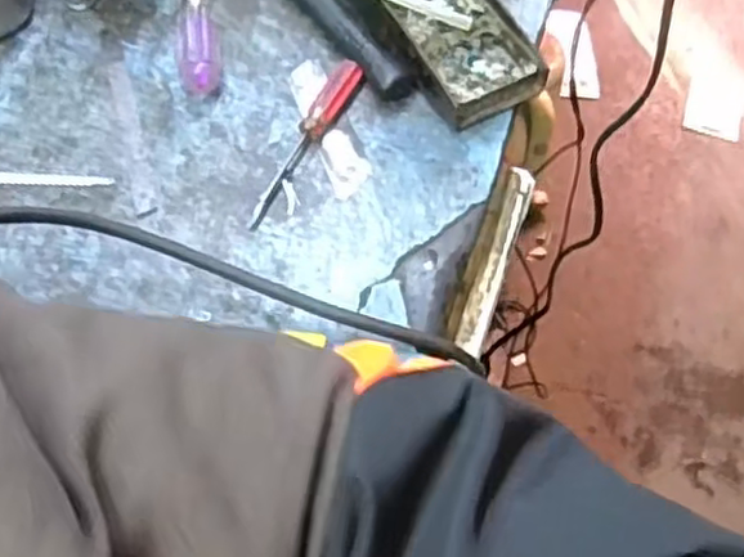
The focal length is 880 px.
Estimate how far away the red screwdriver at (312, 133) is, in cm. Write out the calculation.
Edge pixels: (356, 63), (251, 231)
True size parallel to the image plane ≈ 11.3 cm
Size in the image = √((356 − 251)² + (231 − 63)²) = 198 px
Depth = focal length × true size ÷ size in the image = 880 × 11.3 ÷ 198 = 50.2 cm
